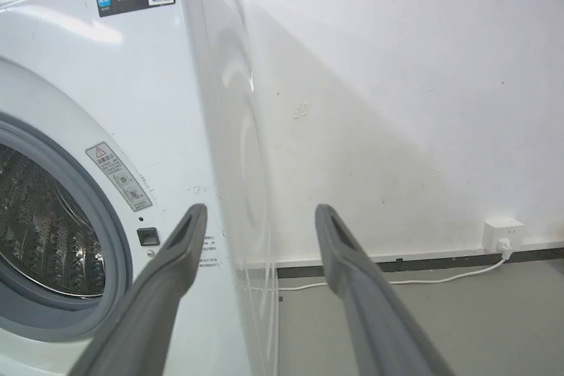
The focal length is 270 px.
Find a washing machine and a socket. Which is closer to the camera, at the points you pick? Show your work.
Washing machine: pixel (80, 106), depth ≈ 25.1 cm
Socket: pixel (507, 228), depth ≈ 80.4 cm
Comparison: 25.1 < 80.4
Answer: washing machine
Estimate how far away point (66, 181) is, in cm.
29.7
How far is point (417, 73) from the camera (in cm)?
67.3
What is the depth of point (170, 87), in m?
0.235
